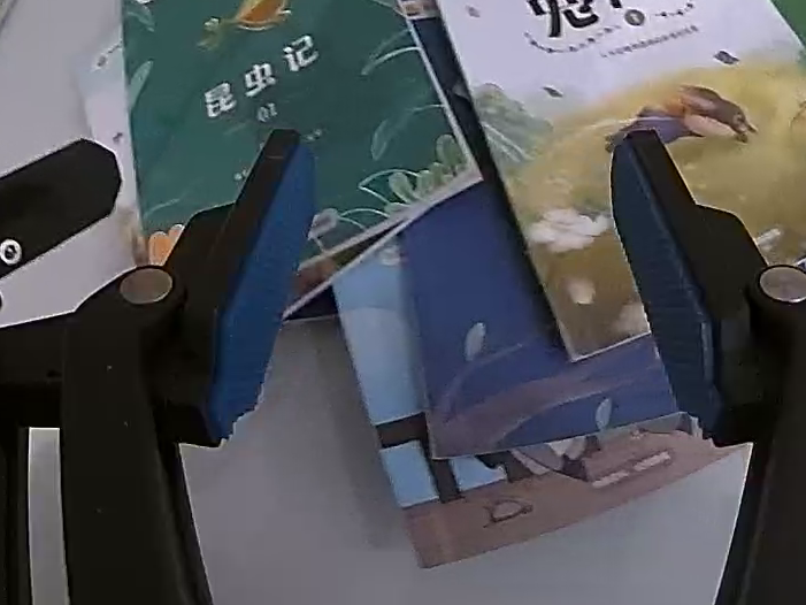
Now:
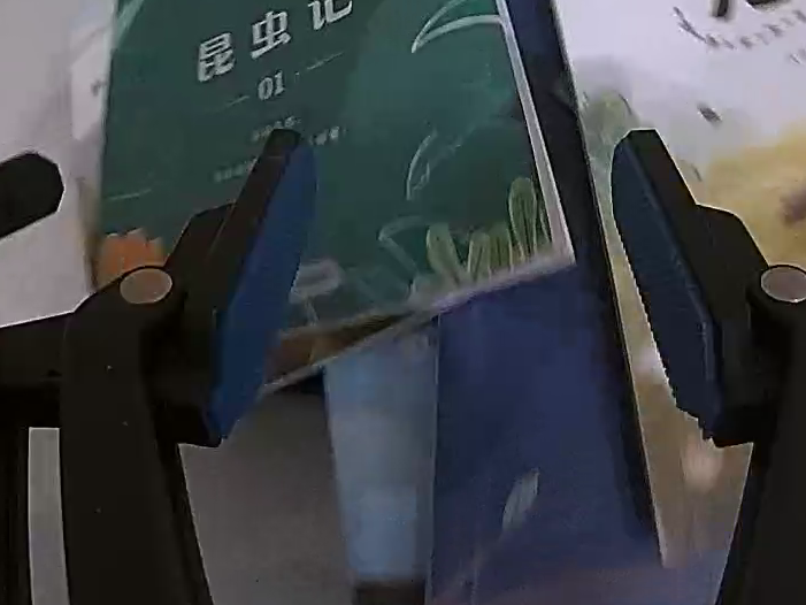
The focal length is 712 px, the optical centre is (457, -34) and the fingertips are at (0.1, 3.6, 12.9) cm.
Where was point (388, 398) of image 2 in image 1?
[380, 296]
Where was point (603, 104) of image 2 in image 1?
[486, 92]
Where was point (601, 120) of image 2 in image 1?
[487, 101]
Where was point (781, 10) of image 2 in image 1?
[594, 28]
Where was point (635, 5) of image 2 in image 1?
[499, 34]
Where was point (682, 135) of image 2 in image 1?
[536, 106]
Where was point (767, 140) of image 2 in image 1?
[592, 104]
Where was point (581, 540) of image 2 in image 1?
[518, 356]
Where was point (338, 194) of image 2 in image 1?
[329, 168]
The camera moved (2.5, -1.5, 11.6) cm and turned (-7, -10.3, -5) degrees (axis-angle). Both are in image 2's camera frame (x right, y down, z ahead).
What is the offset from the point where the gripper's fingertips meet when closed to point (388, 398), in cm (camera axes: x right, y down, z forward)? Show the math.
In image 1: (380, 296)
Lens distortion: too large to triangulate
Depth ≈ 15.7 cm
Right of the camera ≈ -1.8 cm
Down from the camera ≈ 11.0 cm
Offset = (right, down, depth) - fingertips = (-1.8, 11.0, 15.7) - (0.1, 3.6, 12.9) = (-1.9, 7.4, 2.8) cm
Is that point where the fingertips would close? no
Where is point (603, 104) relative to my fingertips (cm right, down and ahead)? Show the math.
In image 1: (486, 92)
Lens distortion: small
Corrected for the turn = (486, 92) rotated by (7, 10.3, 5) degrees = (608, 13)
Shift in y = 13 - 104 = -91 px
Pixels from centre = 13 - (-34) = 47 px
Depth = (focal length × move down - pixels from centre × move ahead) / shift = (712 × (-1.5) - 47 × 11.6) / (-91) = (-1068 - 545.2) / (-91) = -1613.2 / (-91) = 17.7 cm
Right of the camera = (x - centre x) × depth / focal length = (603 - 457) × 17.7 / 712 = 3.6 cm
Down from the camera = (y - centre y) × depth / focal length = (104 - (-34)) × 17.7 / 712 = 3.4 cm
Offset = (right, down, depth) - fingertips = (3.6, 3.4, 17.7) - (0.1, 3.6, 12.9) = (3.5, -0.2, 4.8) cm
Is that point where the fingertips would close? no
